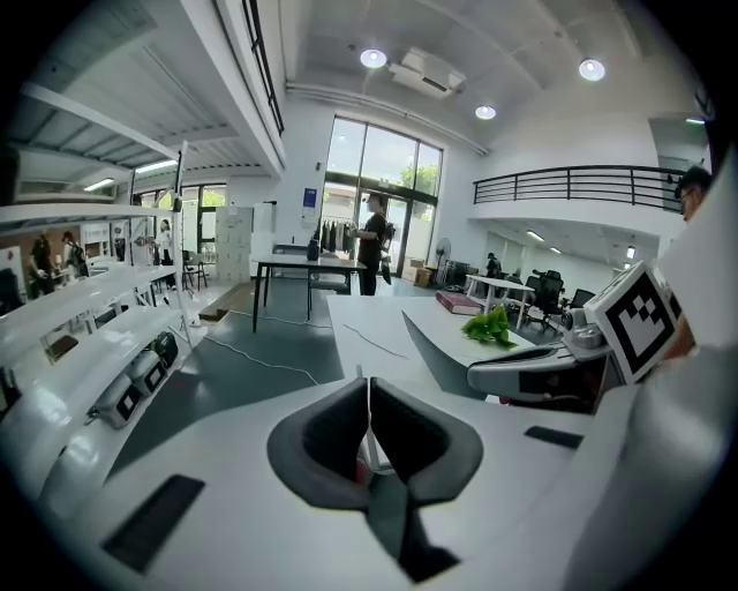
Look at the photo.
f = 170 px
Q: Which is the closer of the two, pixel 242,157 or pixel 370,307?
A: Pixel 370,307 sits closer.
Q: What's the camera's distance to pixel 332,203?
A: Close to 4.34 meters.
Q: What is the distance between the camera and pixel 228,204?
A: Estimated at 3.37 meters.
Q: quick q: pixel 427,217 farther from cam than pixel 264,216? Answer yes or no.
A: yes
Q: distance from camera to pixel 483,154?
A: About 4.40 meters.
